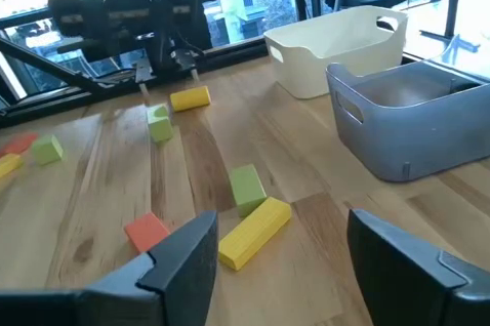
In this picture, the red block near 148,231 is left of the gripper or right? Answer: Left
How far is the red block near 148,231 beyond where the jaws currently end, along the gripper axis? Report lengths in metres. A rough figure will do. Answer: Roughly 0.16 m
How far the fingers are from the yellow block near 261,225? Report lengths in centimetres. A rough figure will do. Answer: Roughly 17 cm
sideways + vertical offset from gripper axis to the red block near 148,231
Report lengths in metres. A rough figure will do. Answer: Left 0.11 m, down 0.10 m
